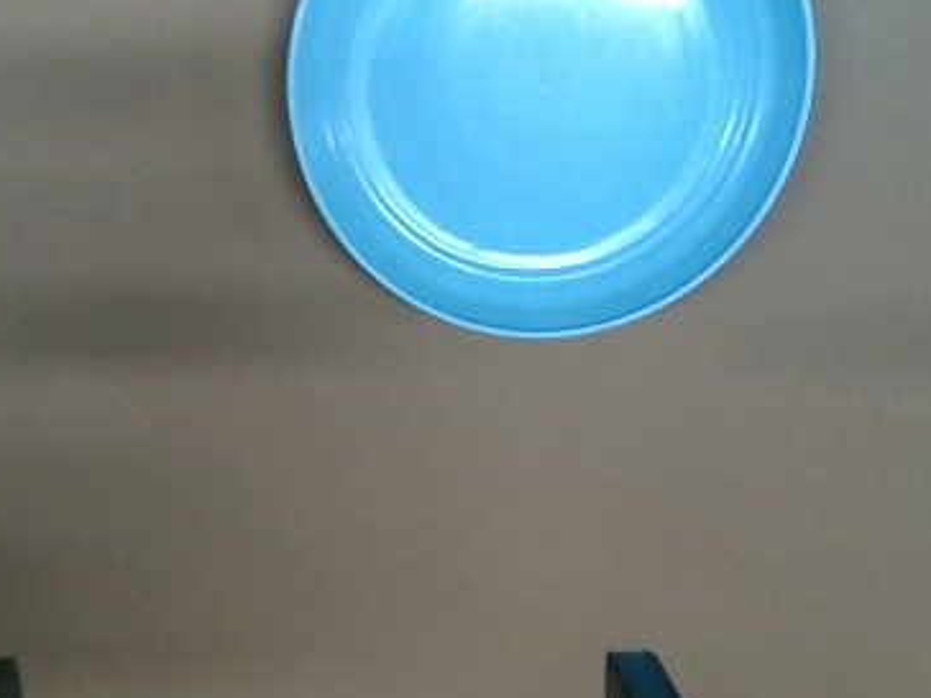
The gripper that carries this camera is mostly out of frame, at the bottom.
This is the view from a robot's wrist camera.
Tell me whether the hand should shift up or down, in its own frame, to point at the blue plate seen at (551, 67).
up
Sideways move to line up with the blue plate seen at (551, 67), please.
right by 7.9 cm
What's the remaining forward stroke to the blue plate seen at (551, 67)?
23.9 cm
